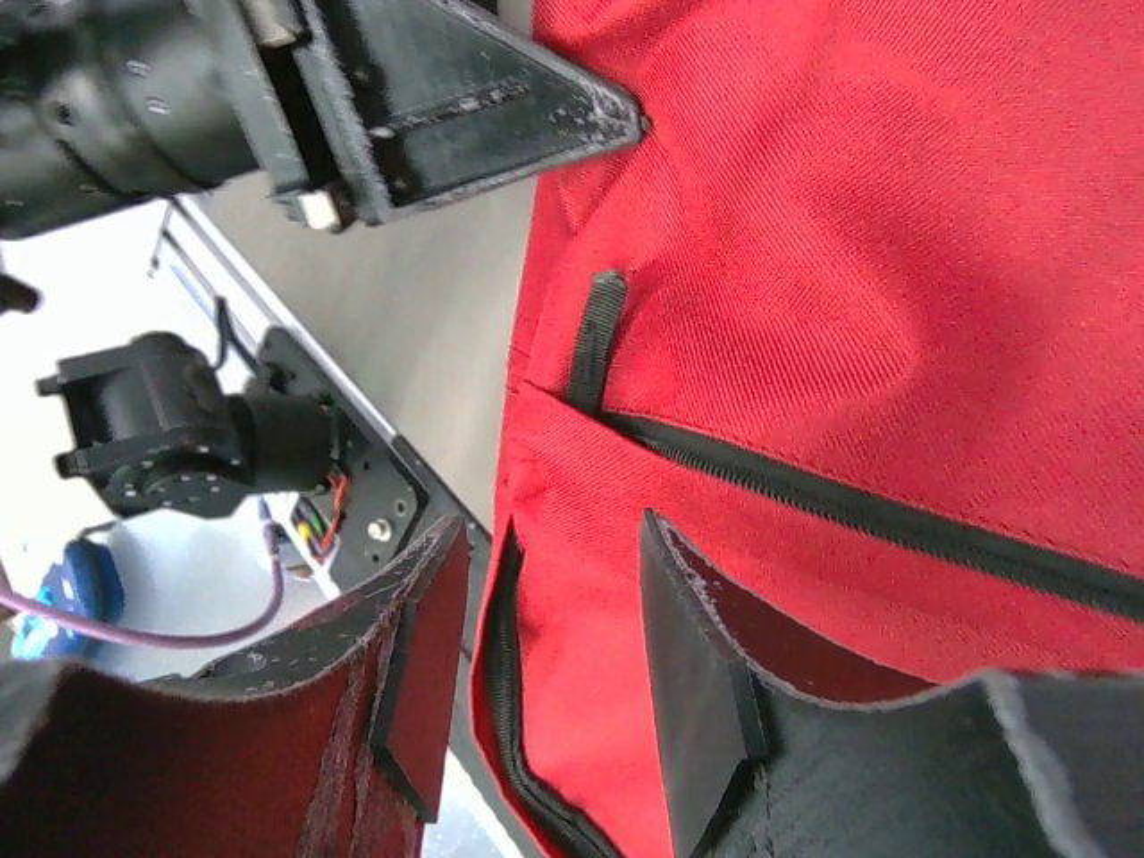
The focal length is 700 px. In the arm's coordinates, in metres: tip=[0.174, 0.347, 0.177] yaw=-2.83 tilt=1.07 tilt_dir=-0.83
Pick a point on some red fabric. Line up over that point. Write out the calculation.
Red fabric: at (871, 227)
Spot straight below the gripper: (681, 516)
Error right in the picture ≈ 0.053 m
Error up in the picture ≈ 0.069 m
Picture right, in the arm's axes = (cos(yaw), sin(yaw)) = (cos(-2.83), sin(-2.83)) = (-0.952, -0.307)
Picture up, in the arm's axes = (-sin(yaw), cos(yaw)) = (0.307, -0.952)
Move = error right * picture right + error up * picture up = 0.053 * (-0.952, -0.307) + 0.069 * (0.307, -0.952) = (-0.029, -0.082) m
Goal = tip + move = (0.174, 0.347) + (-0.029, -0.082) = (0.145, 0.265) m
Length of the move = sqrt((-0.029)^2 + (-0.082)^2) = 0.087 m
Lined up already (within 0.02 m)? 0.087 >= 0.02, so no
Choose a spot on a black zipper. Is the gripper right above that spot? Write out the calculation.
Black zipper: at (1026, 563)
Spot straight below the gripper: (681, 516)
Error right in the picture ≈ 0.081 m
Error up in the picture ≈ -0.008 m
Picture right, in the arm's axes = (cos(yaw), sin(yaw)) = (cos(-2.83), sin(-2.83)) = (-0.952, -0.307)
Picture up, in the arm's axes = (-sin(yaw), cos(yaw)) = (0.307, -0.952)
Move = error right * picture right + error up * picture up = 0.081 * (-0.952, -0.307) + (-0.008) * (0.307, -0.952) = (-0.080, -0.017) m
Goal = tip + move = (0.174, 0.347) + (-0.080, -0.017) = (0.094, 0.330) m
Length of the move = sqrt((-0.080)^2 + (-0.017)^2) = 0.082 m
Lined up (within 0.02 m)? 0.082 >= 0.02, so no
